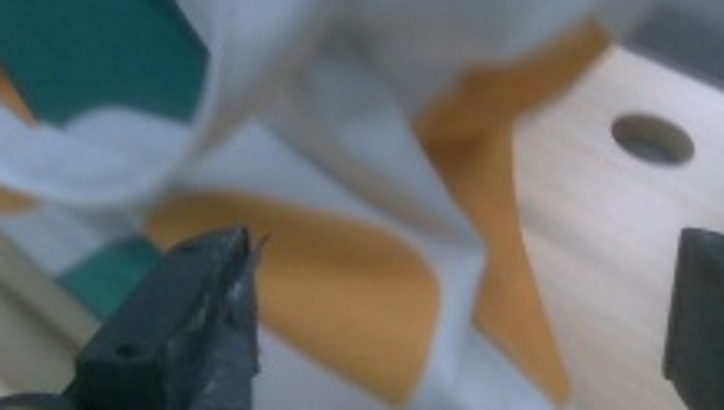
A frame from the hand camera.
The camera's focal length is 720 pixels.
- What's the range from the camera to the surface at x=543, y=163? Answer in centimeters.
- 38.8 cm from the camera.
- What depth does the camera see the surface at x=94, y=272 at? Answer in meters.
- 0.246 m from the camera.
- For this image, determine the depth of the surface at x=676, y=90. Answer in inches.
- It's 17.5 in away.
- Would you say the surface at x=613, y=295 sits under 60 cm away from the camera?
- Yes
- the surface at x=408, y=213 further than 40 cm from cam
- No
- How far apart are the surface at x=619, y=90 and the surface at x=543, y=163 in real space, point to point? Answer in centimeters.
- Close to 9.4 cm.
